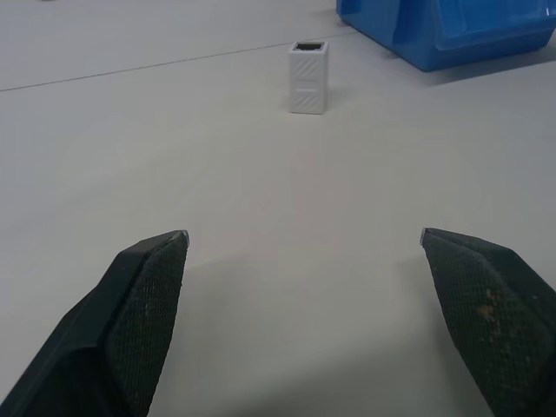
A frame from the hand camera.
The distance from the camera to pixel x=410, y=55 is 237 mm.
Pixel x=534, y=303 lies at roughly 61 mm from the camera.
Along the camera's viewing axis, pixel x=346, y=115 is 197 mm out.
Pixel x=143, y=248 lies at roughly 80 mm from the camera.
